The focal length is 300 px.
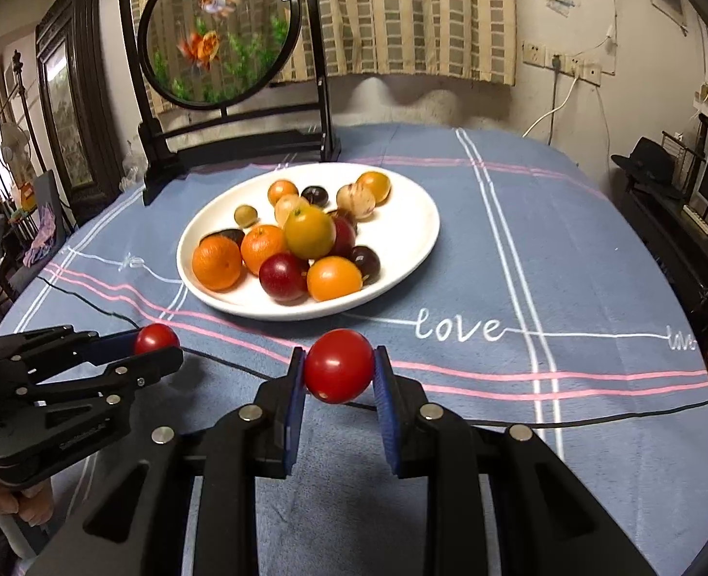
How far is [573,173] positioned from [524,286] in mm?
322

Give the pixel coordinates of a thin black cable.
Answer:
[588,422]

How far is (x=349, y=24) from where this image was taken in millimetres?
676

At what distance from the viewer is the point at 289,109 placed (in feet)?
1.278

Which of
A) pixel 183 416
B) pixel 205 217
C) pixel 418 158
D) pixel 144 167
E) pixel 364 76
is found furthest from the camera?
pixel 144 167

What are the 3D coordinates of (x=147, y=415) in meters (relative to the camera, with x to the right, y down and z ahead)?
(-0.151, 0.096, 0.166)

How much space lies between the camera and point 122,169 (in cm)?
112.7

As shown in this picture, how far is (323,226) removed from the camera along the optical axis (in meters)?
0.199

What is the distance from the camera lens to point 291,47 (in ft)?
1.037

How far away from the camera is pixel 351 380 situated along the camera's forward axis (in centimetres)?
10.7

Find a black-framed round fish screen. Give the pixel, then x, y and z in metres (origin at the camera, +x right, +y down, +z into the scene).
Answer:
(221, 36), at (-0.198, -0.383, 0.298)

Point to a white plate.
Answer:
(418, 236)

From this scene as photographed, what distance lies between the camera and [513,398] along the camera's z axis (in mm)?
160

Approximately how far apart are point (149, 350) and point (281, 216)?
0.605ft

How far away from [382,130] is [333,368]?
1.748 feet

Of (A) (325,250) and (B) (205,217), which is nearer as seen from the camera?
(A) (325,250)

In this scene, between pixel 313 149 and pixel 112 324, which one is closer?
pixel 112 324

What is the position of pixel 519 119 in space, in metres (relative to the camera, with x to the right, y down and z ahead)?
(0.600, -0.592, 0.818)

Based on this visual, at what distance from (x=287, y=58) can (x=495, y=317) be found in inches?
16.70

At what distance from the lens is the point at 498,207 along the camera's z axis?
0.997 ft
